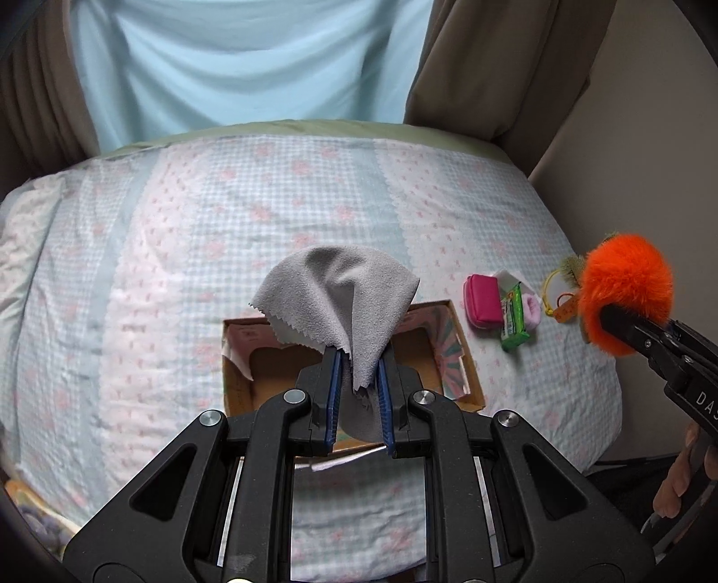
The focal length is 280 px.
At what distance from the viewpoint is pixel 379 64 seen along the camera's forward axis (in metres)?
0.774

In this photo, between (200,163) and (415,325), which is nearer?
(415,325)

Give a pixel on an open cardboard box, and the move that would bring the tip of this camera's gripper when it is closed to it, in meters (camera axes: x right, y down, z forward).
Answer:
[467, 359], offset (0.150, 0.084, 0.221)

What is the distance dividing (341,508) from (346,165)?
69.0 centimetres

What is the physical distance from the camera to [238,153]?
59.9cm

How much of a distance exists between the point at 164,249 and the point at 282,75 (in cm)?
70.7

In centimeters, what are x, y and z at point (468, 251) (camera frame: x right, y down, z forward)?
(23.7, -5.0, 56.8)

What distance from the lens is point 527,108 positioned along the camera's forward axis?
708 mm

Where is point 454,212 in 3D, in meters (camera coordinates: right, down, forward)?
(0.225, -0.146, 0.616)

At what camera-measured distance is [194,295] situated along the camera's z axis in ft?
1.374

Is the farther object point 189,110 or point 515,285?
point 189,110

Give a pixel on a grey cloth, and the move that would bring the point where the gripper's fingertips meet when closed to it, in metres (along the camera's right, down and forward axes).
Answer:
(341,292), offset (-0.007, -0.027, -0.016)

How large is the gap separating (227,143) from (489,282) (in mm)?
705

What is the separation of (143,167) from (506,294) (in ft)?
3.052

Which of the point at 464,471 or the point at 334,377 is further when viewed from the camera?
the point at 334,377

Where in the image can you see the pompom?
(626, 292)

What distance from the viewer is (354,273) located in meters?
0.115

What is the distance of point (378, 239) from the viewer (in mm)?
542

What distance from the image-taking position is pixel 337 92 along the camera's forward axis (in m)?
0.853

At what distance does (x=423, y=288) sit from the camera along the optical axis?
50.7cm
